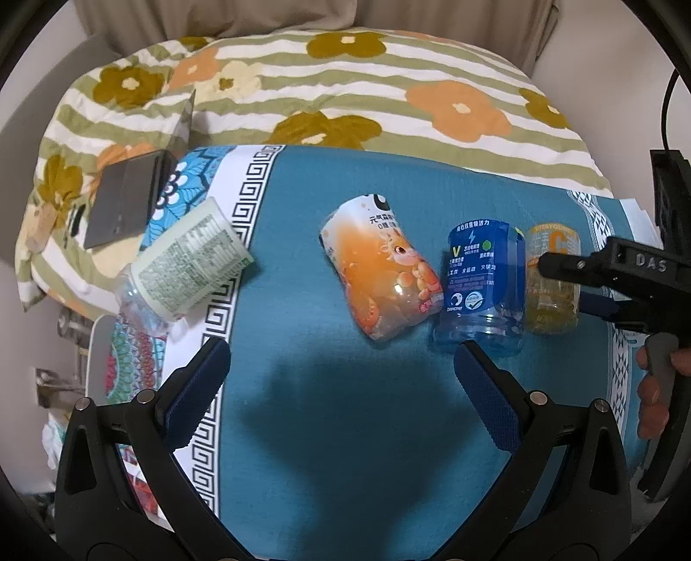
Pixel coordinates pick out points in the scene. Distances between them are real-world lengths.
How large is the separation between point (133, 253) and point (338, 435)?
0.526 m

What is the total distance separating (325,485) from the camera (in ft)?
0.493

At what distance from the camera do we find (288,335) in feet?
0.639

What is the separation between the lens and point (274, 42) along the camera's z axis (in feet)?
2.211

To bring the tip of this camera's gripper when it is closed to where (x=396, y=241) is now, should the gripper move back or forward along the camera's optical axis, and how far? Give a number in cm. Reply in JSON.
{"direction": "forward", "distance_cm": 3.2}

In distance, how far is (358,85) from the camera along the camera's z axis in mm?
585

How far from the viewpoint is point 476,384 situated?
8.8 cm

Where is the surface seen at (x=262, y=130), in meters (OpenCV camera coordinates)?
(-0.186, -0.308, 0.540)

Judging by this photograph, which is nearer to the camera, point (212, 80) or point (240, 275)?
point (240, 275)

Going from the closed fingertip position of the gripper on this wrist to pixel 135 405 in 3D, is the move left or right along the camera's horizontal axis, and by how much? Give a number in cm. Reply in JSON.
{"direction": "left", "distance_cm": 6.5}

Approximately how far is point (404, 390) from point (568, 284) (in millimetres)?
149

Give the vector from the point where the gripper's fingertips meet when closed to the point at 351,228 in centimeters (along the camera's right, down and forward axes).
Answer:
(0.6, -5.7, 3.4)

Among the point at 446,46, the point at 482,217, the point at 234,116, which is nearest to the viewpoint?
the point at 482,217

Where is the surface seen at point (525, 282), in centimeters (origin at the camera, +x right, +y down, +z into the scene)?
(12.5, 1.2, 15.1)

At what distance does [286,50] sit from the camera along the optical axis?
66.3 cm

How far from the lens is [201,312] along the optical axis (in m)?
0.200

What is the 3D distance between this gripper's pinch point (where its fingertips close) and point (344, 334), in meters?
0.067

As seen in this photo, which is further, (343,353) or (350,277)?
(343,353)

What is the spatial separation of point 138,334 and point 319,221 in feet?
0.670

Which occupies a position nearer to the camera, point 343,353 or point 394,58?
point 343,353

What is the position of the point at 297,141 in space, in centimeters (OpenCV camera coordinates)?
(-9.4, -25.6, 50.9)

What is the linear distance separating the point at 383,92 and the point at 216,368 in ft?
2.287

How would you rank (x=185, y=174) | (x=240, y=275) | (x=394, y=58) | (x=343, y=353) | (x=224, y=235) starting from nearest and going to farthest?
(x=224, y=235)
(x=343, y=353)
(x=240, y=275)
(x=185, y=174)
(x=394, y=58)

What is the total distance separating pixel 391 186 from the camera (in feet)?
0.799

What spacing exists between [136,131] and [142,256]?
759 mm

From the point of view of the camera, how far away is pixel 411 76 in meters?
0.604

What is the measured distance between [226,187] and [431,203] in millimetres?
202
